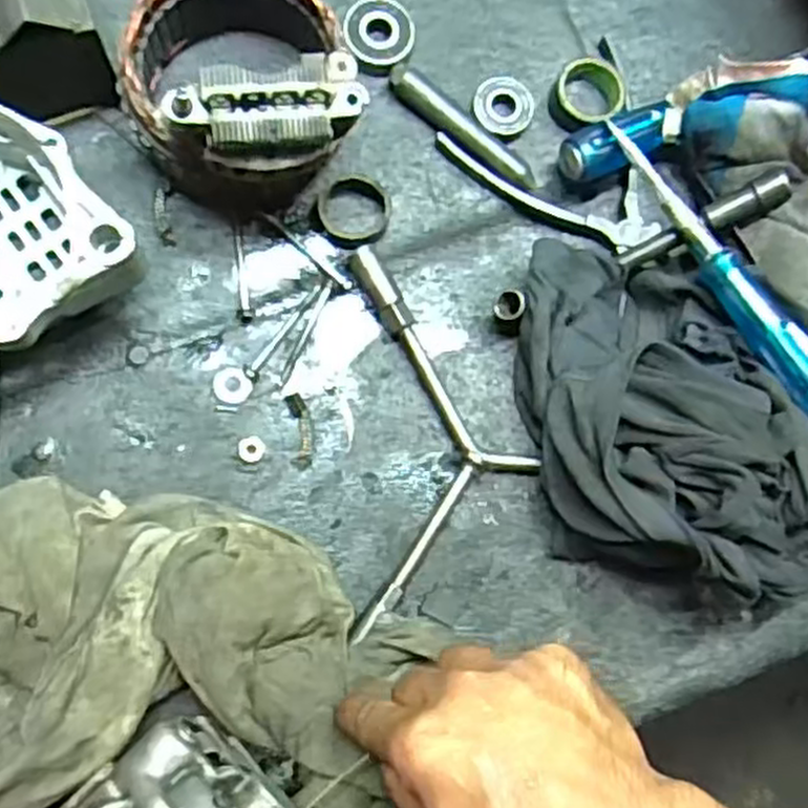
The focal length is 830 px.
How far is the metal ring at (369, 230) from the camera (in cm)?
45.7
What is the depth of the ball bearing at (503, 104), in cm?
48.0
